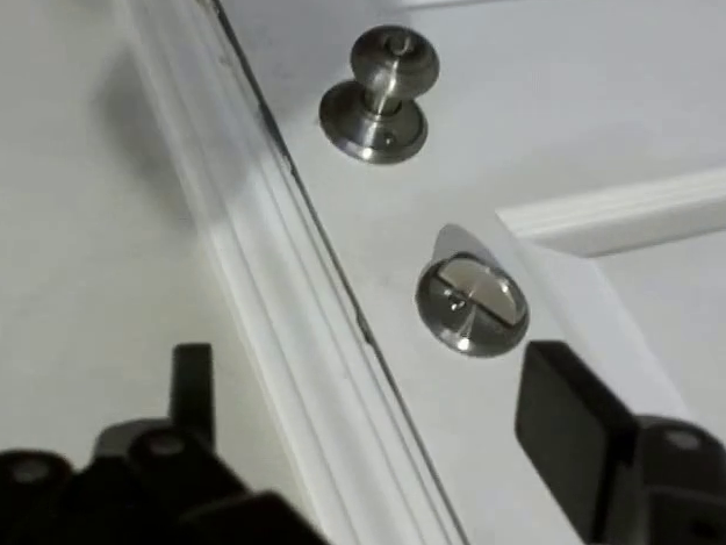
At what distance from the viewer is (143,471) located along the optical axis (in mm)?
114

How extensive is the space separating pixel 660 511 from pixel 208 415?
6.9 centimetres

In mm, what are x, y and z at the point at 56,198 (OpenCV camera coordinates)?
(-170, -42, 456)

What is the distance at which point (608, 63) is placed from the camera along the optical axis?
0.668 meters

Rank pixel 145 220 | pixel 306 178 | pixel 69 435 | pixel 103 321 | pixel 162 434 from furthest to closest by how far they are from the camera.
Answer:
pixel 306 178
pixel 145 220
pixel 103 321
pixel 69 435
pixel 162 434

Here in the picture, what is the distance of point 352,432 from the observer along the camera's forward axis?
419mm

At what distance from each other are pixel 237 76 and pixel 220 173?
95mm

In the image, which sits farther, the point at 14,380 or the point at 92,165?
the point at 92,165

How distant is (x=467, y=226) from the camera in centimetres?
53.9

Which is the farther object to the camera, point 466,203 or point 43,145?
point 466,203

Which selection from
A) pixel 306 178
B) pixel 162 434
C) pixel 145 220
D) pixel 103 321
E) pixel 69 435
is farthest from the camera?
pixel 306 178

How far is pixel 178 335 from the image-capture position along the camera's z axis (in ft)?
1.403

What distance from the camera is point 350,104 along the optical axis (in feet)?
1.805

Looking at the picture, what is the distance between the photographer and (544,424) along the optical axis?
0.162m

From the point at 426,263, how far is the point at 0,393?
0.829 ft

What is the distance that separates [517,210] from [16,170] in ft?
1.000

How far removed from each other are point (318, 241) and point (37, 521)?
40.2 cm

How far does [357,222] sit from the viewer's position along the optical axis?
51.6 centimetres

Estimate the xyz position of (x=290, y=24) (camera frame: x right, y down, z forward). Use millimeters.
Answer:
(-51, -172, 602)

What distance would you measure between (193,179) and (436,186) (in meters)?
0.155

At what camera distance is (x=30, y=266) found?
42.6cm

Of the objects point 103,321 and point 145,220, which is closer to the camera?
point 103,321

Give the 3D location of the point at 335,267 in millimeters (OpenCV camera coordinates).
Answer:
(-17, -3, 492)
